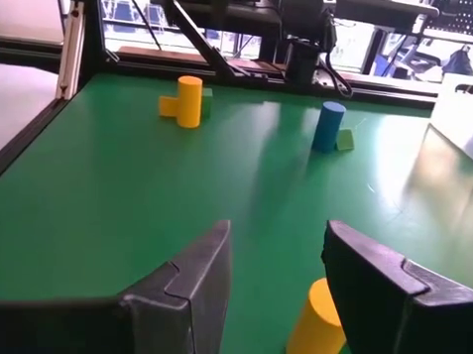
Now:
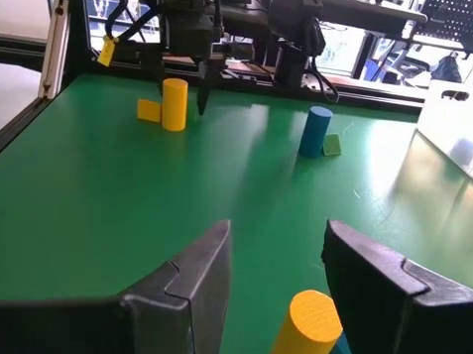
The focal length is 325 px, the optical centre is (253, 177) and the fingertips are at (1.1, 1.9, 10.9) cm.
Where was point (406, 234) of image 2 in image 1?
[421, 228]
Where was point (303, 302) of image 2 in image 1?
[323, 290]
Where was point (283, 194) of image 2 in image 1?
[297, 189]
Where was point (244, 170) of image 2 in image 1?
[257, 166]
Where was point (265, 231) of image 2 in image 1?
[279, 225]
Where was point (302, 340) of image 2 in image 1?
[324, 326]
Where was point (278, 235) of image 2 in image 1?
[292, 229]
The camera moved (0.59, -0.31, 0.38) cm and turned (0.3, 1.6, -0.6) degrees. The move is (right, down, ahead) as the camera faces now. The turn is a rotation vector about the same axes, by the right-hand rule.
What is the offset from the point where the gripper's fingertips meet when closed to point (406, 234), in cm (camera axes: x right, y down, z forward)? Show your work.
Same point in image 1: (421, 228)
Lens distortion: small
With the camera's turn undone = (421, 228) rotated by (-0.3, -1.6, 0.6) degrees = (409, 231)
Disparity in x = 409 - 406 = 3 px, too small to triangulate
Estimated depth ≈ 33.2 cm
Right of the camera = (x - centre x) * depth / focal length = (406 - 253) * 33.2 / 325 = 15.6 cm
Down from the camera = (y - centre y) * depth / focal length = (234 - 177) * 33.2 / 325 = 5.8 cm
Offset = (right, down, depth) - fingertips = (15.6, 5.8, 33.2) - (1.1, 1.9, 10.9) = (14.5, 3.9, 22.3) cm
Between the fingers? no
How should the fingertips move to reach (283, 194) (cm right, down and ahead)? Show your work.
Same point in image 1: (297, 189)
Lens distortion: small
With the camera's turn undone = (297, 189) rotated by (-0.3, -1.6, 0.6) degrees = (288, 191)
Disparity in x = 288 - 283 = 5 px, too small to triangulate
Estimated depth ≈ 35.0 cm
Right of the camera = (x - centre x) * depth / focal length = (283 - 253) * 35.0 / 325 = 3.2 cm
Down from the camera = (y - centre y) * depth / focal length = (194 - 177) * 35.0 / 325 = 1.8 cm
Offset = (right, down, depth) - fingertips = (3.2, 1.8, 35.0) - (1.1, 1.9, 10.9) = (2.1, -0.1, 24.1) cm
Between the fingers? no
